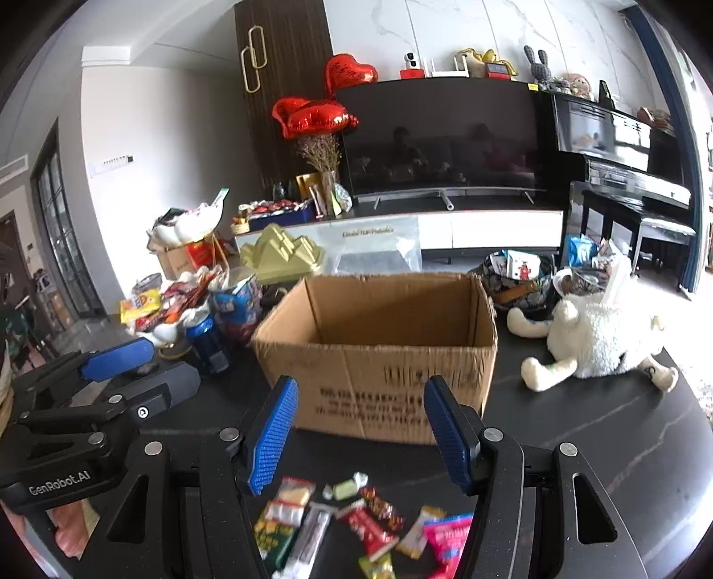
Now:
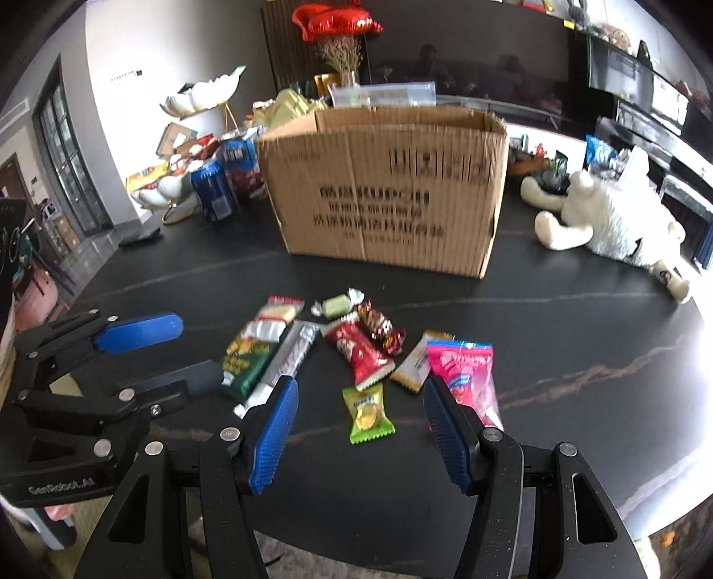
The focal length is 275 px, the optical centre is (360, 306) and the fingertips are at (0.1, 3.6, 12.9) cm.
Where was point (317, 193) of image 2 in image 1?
[318, 392]
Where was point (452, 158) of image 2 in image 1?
[443, 373]
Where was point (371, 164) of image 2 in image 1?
[368, 376]
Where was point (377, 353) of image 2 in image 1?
[384, 533]
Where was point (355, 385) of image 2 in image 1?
[368, 557]
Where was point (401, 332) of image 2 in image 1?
[402, 516]
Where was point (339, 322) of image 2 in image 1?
[350, 509]
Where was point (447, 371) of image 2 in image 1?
[440, 546]
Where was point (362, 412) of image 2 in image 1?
[376, 576]
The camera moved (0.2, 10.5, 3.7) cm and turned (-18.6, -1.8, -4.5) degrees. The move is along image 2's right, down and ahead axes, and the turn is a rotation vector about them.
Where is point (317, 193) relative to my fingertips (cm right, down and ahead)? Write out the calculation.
In image 1: (318, 392)
Lens distortion: too large to triangulate
Depth by eye ≈ 24.9 cm
Right of the camera ≈ -4.1 cm
Down from the camera ≈ -10.9 cm
Offset = (right, down, depth) - fingertips = (-4.1, -10.9, 24.9) - (0.1, 3.6, 12.9) = (-4.2, -14.5, 12.0) cm
Would the fingertips close on that exact spot? no
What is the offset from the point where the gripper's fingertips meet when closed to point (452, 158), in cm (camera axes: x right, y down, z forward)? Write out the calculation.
In image 1: (443, 373)
Lens distortion: too large to triangulate
Depth by eye ≈ 18.1 cm
Right of the camera ≈ 7.1 cm
Down from the camera ≈ -11.4 cm
Offset = (right, down, depth) - fingertips = (7.1, -11.4, 18.1) - (0.1, 3.6, 12.9) = (7.0, -15.0, 5.2) cm
Would the fingertips close on that exact spot? no
